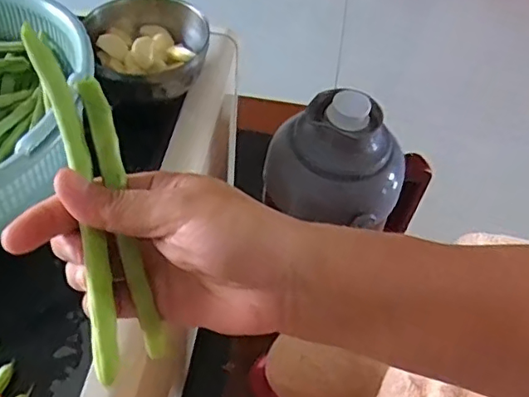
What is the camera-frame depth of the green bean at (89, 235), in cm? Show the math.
Opposite edges: (30, 26), (109, 386)
Physical span across the view ~ 17.0 cm
Span in pixels = sqrt((109 - 30)**2 + (386 - 26)**2) = 369 px
Focal length ~ 560 px
Depth = focal length * physical span / span in pixels = 560 * 17.0 / 369 = 25.8 cm
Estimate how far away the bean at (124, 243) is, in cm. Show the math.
Opposite edges: (89, 76), (159, 358)
Physical span across the view ~ 14.3 cm
Span in pixels = sqrt((159 - 89)**2 + (358 - 76)**2) = 291 px
Depth = focal length * physical span / span in pixels = 560 * 14.3 / 291 = 27.5 cm
